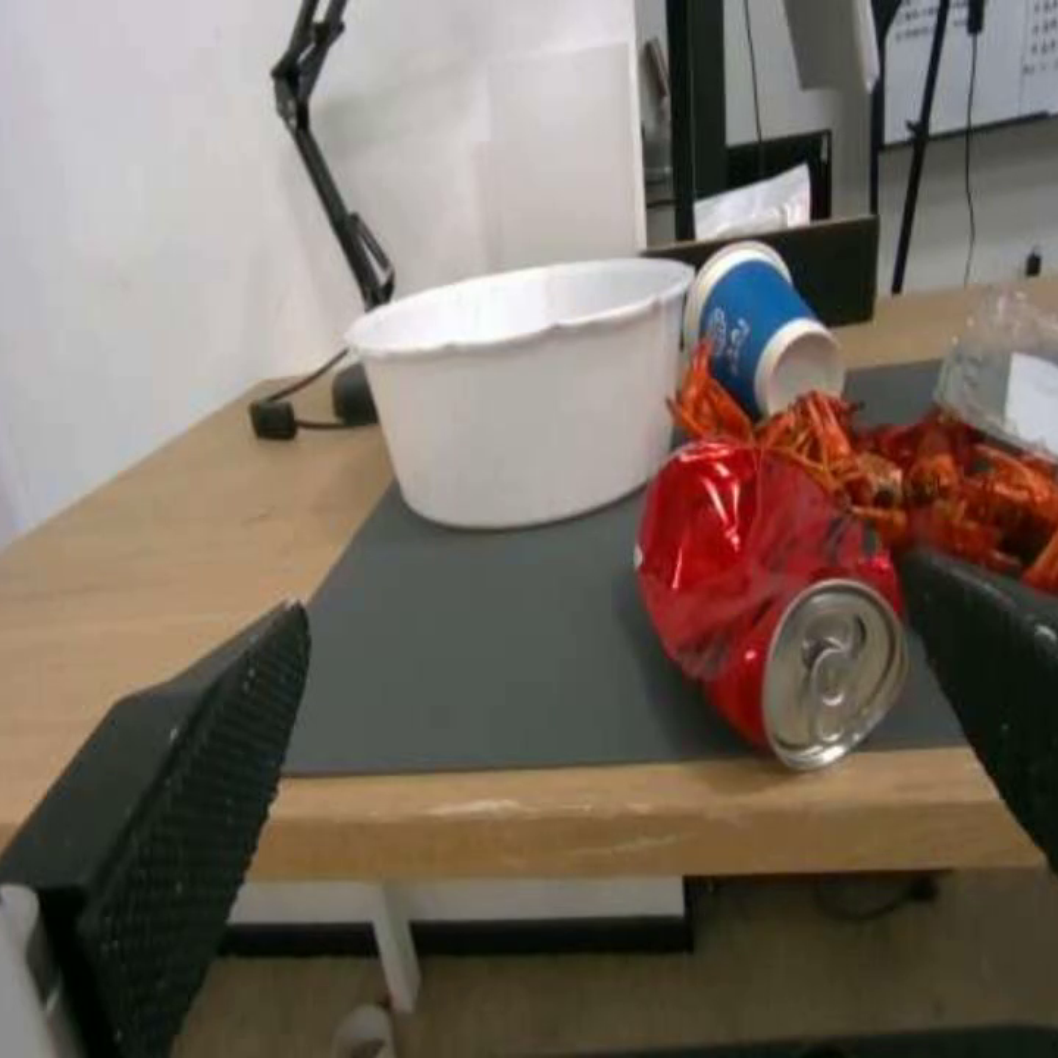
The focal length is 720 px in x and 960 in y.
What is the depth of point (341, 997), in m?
1.180
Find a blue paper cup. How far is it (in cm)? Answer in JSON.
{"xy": [773, 354], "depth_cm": 46.0}
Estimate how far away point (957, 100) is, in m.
2.252
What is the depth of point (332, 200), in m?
0.727
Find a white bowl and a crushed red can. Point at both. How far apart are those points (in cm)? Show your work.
White bowl: pixel (519, 384), depth ~ 38.1 cm
Crushed red can: pixel (763, 644), depth ~ 22.3 cm
Offset across the image ~ 11.7 cm
Depth offset = 38.1 - 22.3 = 15.8 cm
Distance = sqrt(offset across the image**2 + depth offset**2) = sqrt(11.7**2 + 15.8**2) = 19.7 cm
